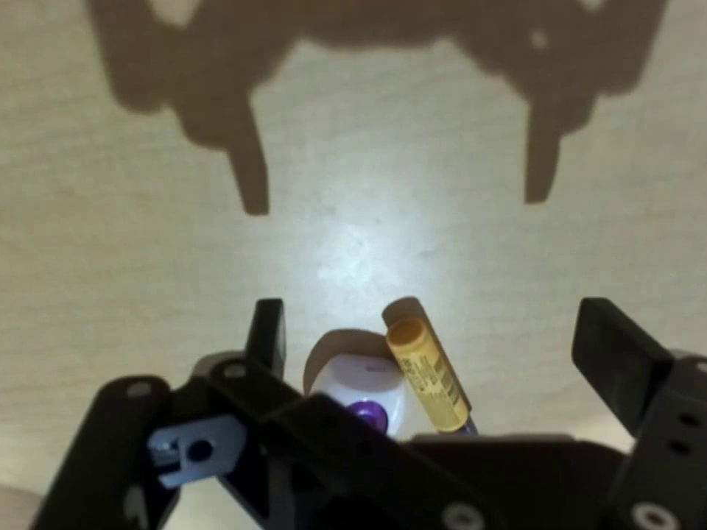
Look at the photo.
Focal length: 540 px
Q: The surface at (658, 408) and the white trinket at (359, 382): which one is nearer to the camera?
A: the surface at (658, 408)
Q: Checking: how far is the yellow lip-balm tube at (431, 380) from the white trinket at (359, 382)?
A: 3 centimeters
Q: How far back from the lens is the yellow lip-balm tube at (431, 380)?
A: 21 centimeters
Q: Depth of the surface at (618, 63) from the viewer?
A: 17 centimeters
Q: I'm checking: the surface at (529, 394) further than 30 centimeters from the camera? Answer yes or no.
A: no
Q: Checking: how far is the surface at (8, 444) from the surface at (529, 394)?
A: 23 centimeters
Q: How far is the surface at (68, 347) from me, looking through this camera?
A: 20 centimeters
